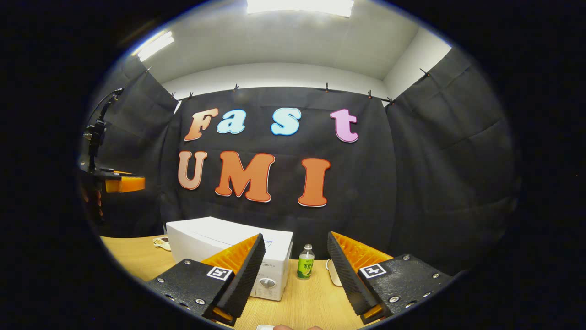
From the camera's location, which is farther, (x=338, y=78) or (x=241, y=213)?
(x=338, y=78)

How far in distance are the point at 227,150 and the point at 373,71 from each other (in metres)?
2.335

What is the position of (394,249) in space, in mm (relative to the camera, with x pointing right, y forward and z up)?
(588, 577, -531)

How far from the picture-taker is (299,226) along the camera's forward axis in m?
0.724

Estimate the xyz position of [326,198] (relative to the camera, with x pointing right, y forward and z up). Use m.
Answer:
(0.173, 0.748, -0.174)

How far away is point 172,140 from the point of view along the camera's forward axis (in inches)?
34.96

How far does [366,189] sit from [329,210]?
250 mm

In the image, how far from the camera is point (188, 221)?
44.0 cm

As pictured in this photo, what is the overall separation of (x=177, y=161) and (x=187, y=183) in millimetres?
244

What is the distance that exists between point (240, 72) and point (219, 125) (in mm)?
1394

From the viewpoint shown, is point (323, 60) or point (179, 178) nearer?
point (179, 178)

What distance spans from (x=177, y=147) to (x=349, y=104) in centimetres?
134.7

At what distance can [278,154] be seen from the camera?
80.8 cm

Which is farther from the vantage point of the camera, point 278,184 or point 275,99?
point 275,99

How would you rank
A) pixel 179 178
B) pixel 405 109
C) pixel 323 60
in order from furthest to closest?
pixel 323 60
pixel 179 178
pixel 405 109

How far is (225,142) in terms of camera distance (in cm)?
84.0

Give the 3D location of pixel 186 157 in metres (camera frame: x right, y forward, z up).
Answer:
(-0.782, 0.840, 0.094)

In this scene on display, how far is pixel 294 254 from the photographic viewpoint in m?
0.690

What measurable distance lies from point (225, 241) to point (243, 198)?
16.90 inches

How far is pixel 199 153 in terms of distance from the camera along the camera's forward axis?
0.831 m

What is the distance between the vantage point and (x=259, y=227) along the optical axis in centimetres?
73.1

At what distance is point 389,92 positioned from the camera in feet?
4.893

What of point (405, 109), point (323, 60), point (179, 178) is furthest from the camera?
point (323, 60)
